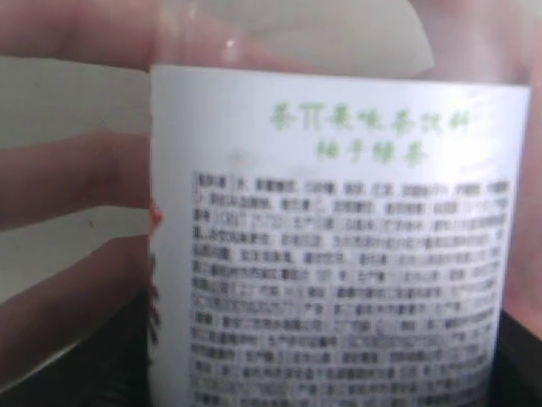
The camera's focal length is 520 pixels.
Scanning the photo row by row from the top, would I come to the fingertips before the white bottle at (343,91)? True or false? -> False.
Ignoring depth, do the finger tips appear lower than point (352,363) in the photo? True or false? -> False.
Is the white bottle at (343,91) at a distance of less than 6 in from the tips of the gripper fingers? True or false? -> True.
